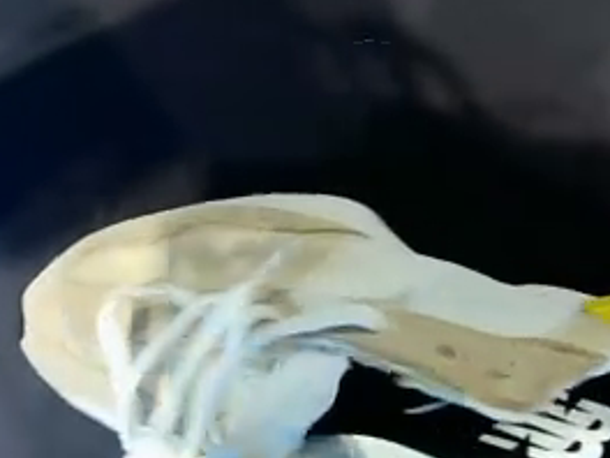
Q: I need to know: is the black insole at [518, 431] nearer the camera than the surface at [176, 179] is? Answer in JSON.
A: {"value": true}
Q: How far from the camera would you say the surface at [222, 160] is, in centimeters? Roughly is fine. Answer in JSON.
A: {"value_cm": 21}
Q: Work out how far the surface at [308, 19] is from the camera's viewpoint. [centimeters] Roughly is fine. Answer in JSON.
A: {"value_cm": 21}
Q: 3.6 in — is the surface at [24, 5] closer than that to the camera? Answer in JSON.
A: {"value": false}
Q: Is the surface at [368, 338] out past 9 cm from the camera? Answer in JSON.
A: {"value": true}
